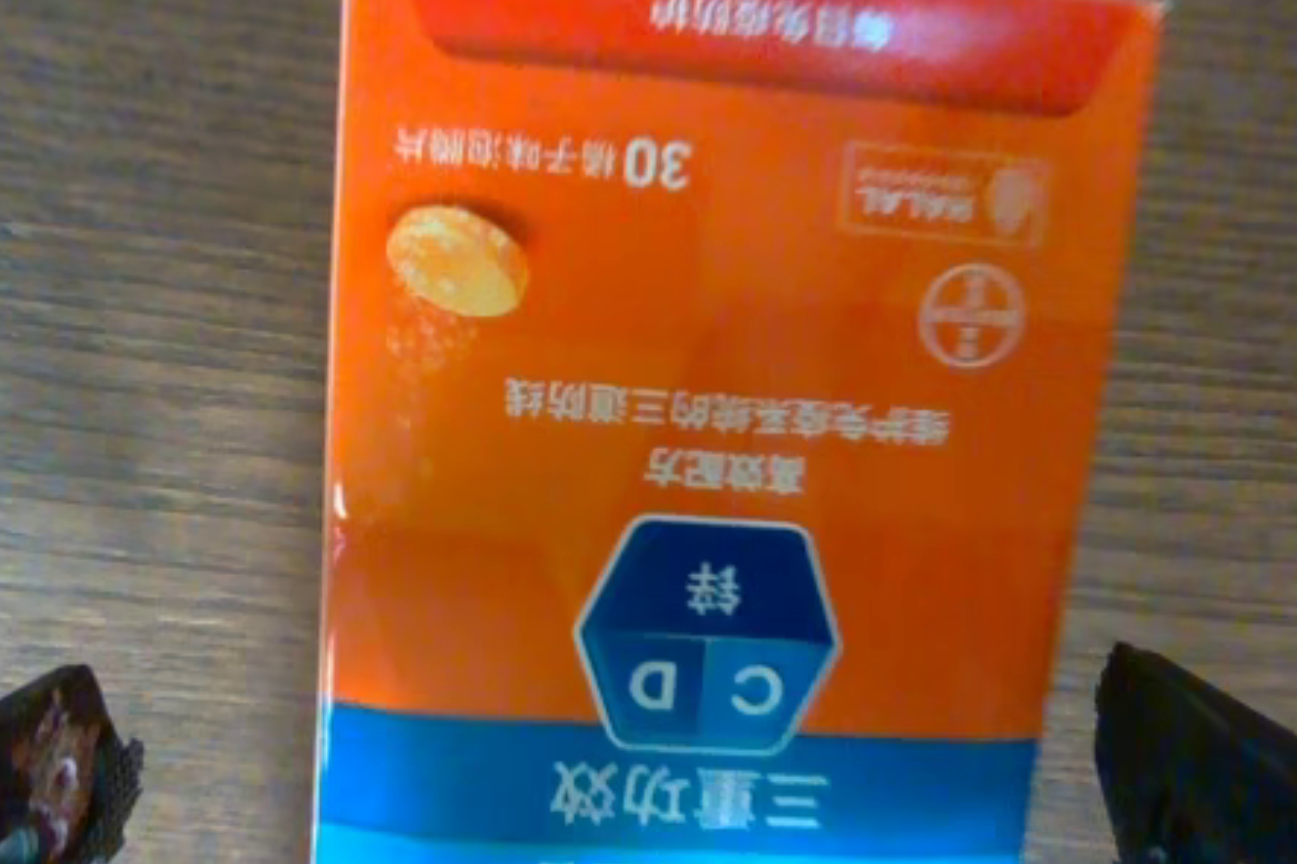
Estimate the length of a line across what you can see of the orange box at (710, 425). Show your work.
Physical size ≈ 6.5 cm
Endpoints: (328, 406), (1091, 445)
Size in pixels = sqrt((1091 - 328)^2 + (445 - 406)^2) = 764 px
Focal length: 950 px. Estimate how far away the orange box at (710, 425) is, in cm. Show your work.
Distance from the camera = focal length * physical size / size in pixels = 950 * 6.5 / 764 = 8.1 cm
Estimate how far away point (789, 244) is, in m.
0.08
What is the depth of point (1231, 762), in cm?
7.1
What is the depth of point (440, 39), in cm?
7.2
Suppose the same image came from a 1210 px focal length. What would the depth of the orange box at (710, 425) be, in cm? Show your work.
Distance from the camera = focal length * physical size / size in pixels = 1210 * 6.5 / 764 = 10.3 cm
